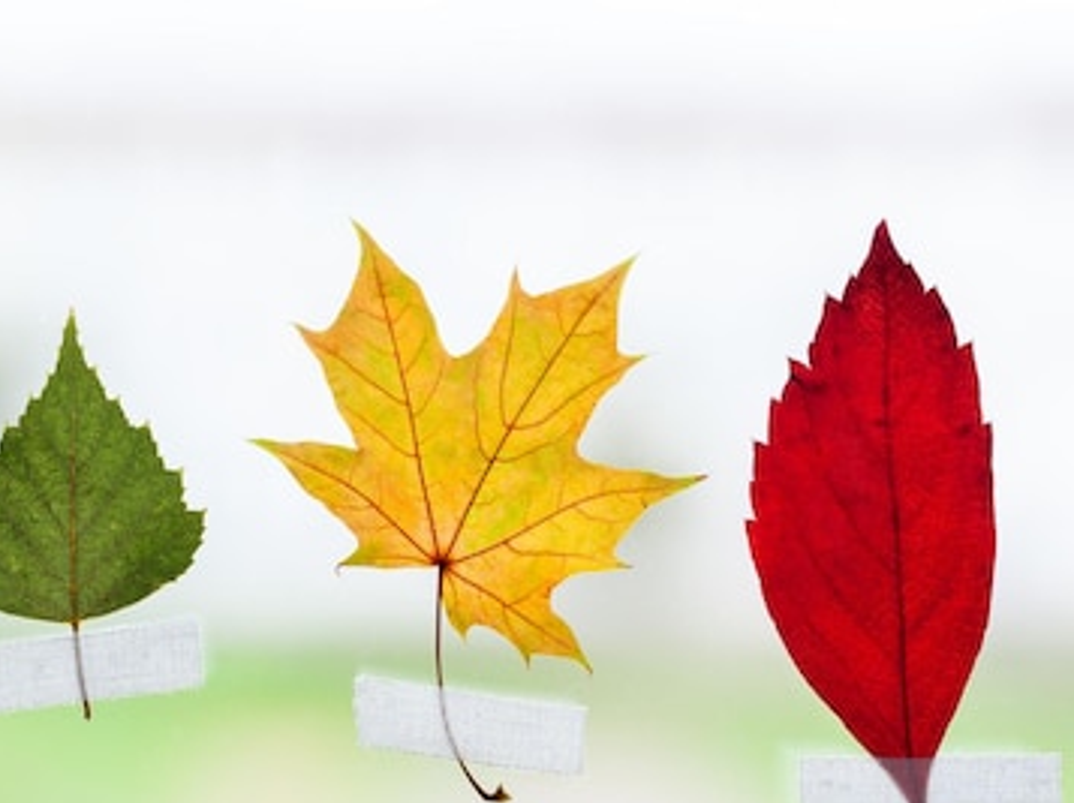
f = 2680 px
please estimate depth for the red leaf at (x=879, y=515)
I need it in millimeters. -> About 483 millimeters.
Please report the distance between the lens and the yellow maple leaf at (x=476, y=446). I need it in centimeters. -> About 48.9 centimeters.
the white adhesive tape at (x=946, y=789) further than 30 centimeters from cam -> Yes.
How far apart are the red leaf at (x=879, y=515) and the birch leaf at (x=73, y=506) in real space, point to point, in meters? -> About 0.149 meters.
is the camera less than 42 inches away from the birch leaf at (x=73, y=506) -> Yes.
